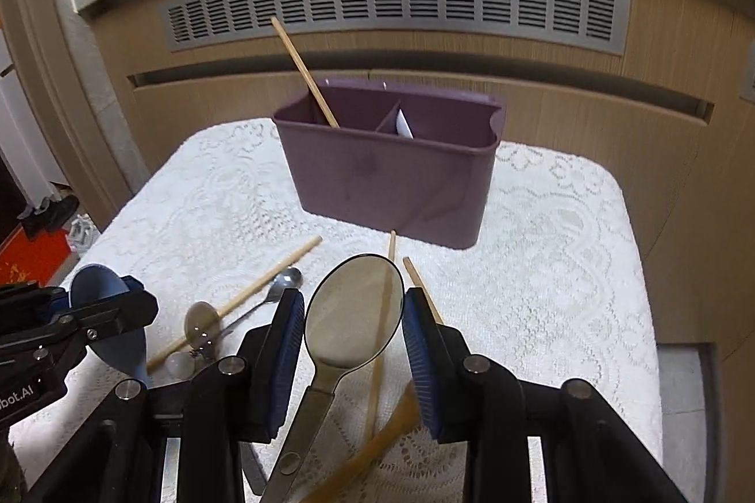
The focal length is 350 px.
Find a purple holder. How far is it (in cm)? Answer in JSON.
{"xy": [423, 186], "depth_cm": 26.6}
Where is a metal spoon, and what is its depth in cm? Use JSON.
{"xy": [285, 275], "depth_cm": 29.2}
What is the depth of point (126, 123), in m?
0.589
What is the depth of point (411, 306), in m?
0.109
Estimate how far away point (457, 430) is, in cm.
6.4
